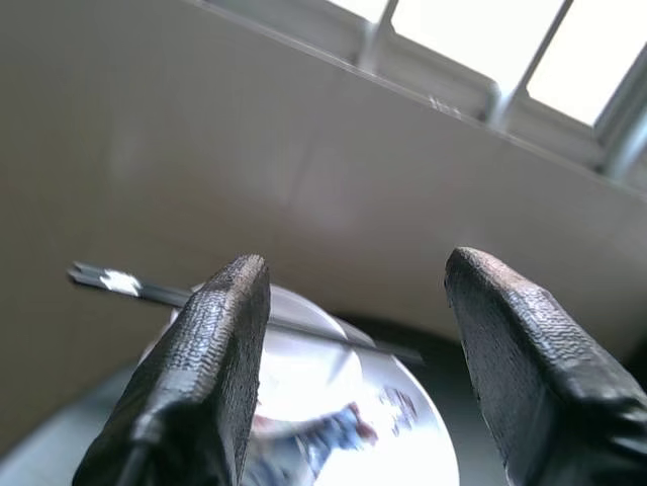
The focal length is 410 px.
Which lies at a shorter distance from the camera: the point at (582, 336) or the chopsticks at (302, 329)?
Answer: the point at (582, 336)
Using depth, how far is the chopsticks at (302, 329) from the point at (454, 267)?
Answer: 0.219 meters
Okay, how far behind the point at (454, 267) does the point at (320, 59) sit?
Answer: 0.288 meters
From this vantage point, how far off is the point at (310, 458)?
Answer: 0.275 meters
Is the point at (454, 467) less than 0.17 meters away from where the picture was taken?
Answer: nope
Measured from the camera, is the point at (451, 92) farther than the point at (404, 379)?
Answer: yep
